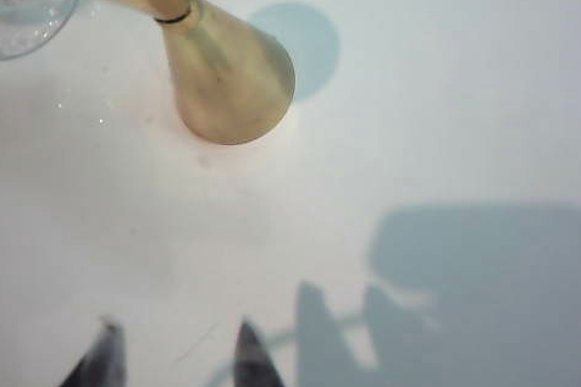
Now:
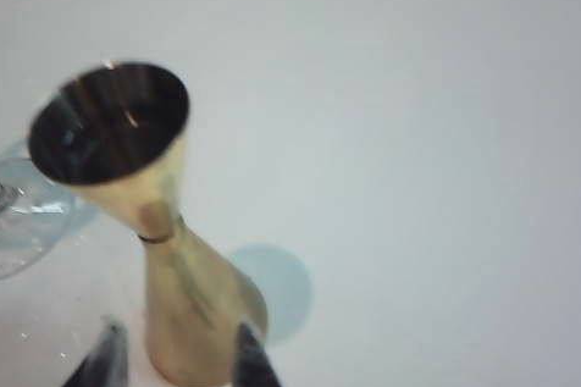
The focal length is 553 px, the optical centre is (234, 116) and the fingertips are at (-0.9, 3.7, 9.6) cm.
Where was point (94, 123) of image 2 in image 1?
out of view
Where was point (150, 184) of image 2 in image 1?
out of view
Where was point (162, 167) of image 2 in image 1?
out of view
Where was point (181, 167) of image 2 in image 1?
out of view
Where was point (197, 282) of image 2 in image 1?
[219, 55]
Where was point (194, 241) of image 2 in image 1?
[213, 14]
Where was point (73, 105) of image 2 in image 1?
out of view
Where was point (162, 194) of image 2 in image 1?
out of view
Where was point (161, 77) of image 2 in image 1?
out of view
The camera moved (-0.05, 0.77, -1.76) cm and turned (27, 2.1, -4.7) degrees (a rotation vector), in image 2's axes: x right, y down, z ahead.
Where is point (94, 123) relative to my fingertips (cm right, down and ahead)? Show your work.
Same point in image 1: out of view, so can't triangulate
Depth by eye ≈ 15.6 cm
Right of the camera = (x - centre x) * depth / focal length = (94 - 234) * 15.6 / 553 = -3.9 cm
Down from the camera = (y - centre y) * depth / focal length = (123 - 116) * 15.6 / 553 = 0.2 cm
Offset = (right, down, depth) - fingertips = (-3.9, 0.2, 15.6) - (-0.9, 3.7, 9.6) = (-3.0, -3.5, 6.0) cm
Between the fingers? no
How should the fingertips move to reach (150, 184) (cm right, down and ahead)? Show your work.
Same point in image 1: out of view, so can't triangulate
Depth by eye ≈ 13.8 cm
Right of the camera = (x - centre x) * depth / focal length = (150 - 234) * 13.8 / 553 = -2.1 cm
Down from the camera = (y - centre y) * depth / focal length = (184 - 116) * 13.8 / 553 = 1.7 cm
Offset = (right, down, depth) - fingertips = (-2.1, 1.7, 13.8) - (-0.9, 3.7, 9.6) = (-1.2, -2.0, 4.2) cm
Between the fingers? no
